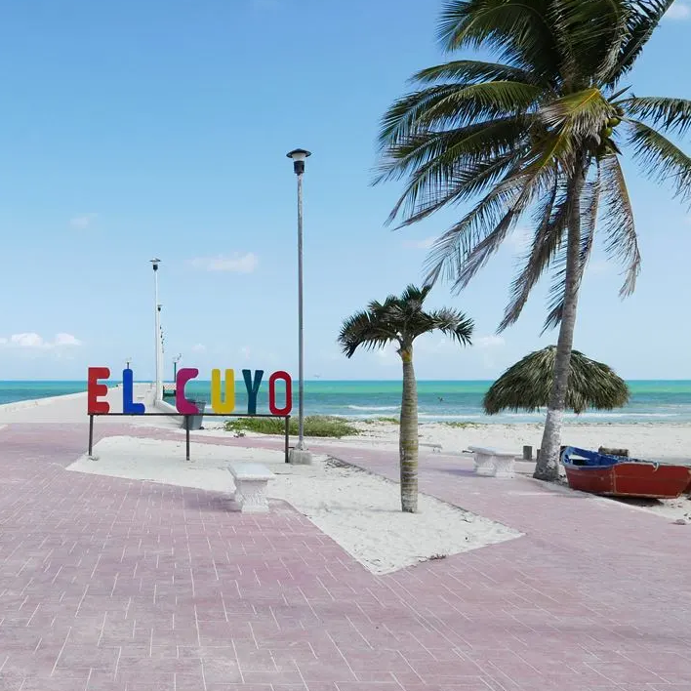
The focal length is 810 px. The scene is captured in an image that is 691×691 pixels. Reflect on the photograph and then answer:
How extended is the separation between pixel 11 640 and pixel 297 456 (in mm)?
11701

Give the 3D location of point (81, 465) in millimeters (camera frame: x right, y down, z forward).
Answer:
(-4950, 2240, 15120)

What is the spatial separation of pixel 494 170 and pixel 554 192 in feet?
5.99

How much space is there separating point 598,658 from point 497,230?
39.1 feet

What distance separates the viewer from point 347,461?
1783cm

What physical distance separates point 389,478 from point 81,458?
626 cm

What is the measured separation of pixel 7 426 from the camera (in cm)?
2518

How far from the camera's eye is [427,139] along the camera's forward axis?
16.2m

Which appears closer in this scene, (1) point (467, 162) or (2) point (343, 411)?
(1) point (467, 162)

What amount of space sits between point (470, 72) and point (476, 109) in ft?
2.92

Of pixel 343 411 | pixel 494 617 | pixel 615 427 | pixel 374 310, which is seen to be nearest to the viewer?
pixel 494 617

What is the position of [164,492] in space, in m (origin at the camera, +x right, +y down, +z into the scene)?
(-2.71, 2.20, 12.10)

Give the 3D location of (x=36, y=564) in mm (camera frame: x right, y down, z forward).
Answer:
(-2822, 2001, 7383)

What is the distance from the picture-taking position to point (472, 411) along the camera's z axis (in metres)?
65.6

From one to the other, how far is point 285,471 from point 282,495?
10.2 feet

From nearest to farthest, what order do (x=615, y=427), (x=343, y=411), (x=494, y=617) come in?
(x=494, y=617), (x=615, y=427), (x=343, y=411)

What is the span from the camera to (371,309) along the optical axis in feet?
36.0

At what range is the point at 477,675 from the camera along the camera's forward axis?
4.95 m

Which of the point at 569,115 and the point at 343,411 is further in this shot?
the point at 343,411

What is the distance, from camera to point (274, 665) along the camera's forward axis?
501cm

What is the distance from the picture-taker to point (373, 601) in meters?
6.56

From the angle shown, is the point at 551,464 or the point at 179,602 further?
the point at 551,464

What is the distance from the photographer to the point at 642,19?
15.2 metres
